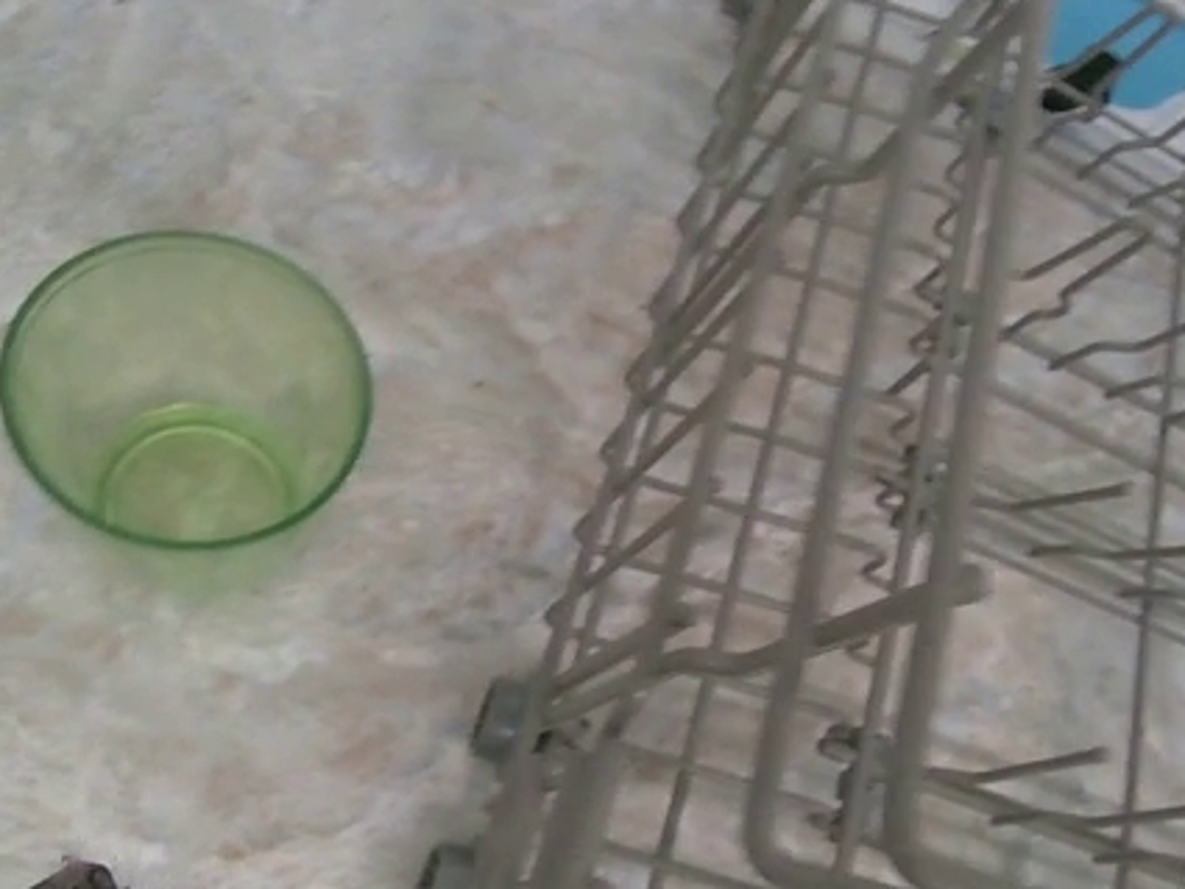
The translucent green faceted tumbler would linger in the frame longest under a pan in which direction, left or right?

Left.

Starting at the middle of the photo, does the path to the translucent green faceted tumbler head towards or away from the right border?

Away from.

Which half of the picture would contain the part of the dish rack at pixel (1052, 530), right or left, after a flip that keeps the left and right edges where they are?

Right.

